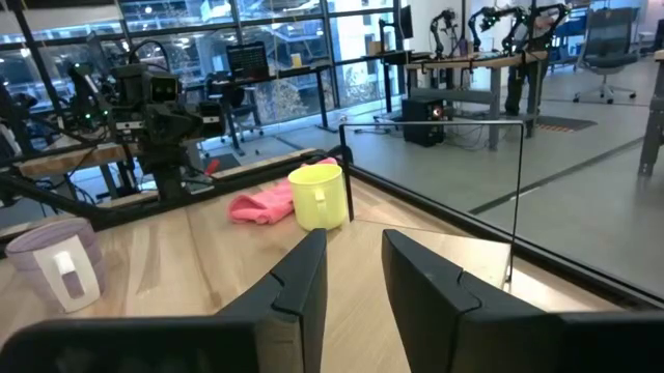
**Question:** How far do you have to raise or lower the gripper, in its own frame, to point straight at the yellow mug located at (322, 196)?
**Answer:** 13.5cm down

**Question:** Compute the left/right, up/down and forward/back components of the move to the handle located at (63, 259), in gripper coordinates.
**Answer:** 32.8cm left, 16.7cm down, 24.5cm forward

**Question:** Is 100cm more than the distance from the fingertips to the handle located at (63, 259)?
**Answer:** yes

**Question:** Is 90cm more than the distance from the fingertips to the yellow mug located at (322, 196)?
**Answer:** yes

